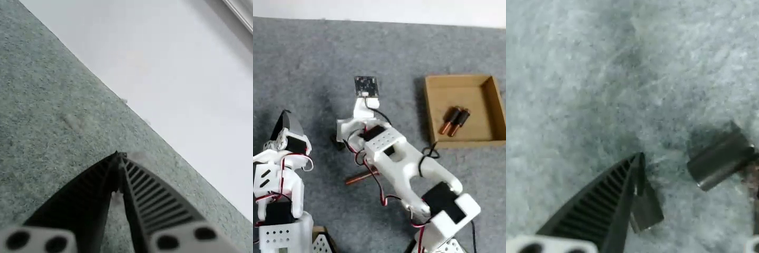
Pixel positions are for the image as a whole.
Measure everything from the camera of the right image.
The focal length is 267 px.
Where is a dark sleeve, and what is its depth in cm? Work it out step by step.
Location: (720, 157)
Opposite edges: (691, 177), (747, 141)
Apparent size = √((747 − 691)² + (177 − 141)²) = 67 px
Physical size ≈ 3.2 cm
Distance = focal length × physical size / apparent size = 267 × 3.2 / 67 = 12.8 cm
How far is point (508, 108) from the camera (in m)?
0.190
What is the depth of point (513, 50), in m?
0.198
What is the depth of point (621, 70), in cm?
16.7
